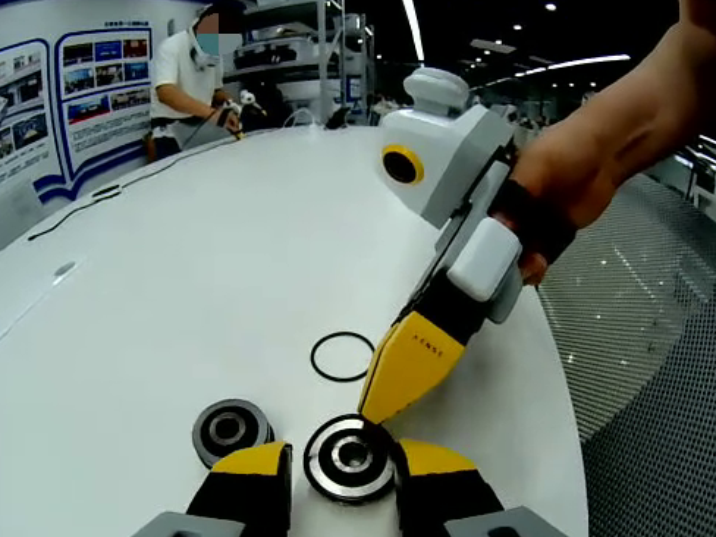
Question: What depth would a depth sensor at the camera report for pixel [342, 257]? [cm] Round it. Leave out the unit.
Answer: 31

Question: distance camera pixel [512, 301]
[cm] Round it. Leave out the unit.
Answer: 14

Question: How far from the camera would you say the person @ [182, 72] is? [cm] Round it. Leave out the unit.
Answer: 106

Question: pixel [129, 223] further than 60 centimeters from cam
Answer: Nope

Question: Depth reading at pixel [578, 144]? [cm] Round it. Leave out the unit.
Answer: 14

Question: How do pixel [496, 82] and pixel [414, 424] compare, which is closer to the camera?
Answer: pixel [414, 424]

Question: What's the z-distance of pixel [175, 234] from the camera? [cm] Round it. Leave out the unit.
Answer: 38

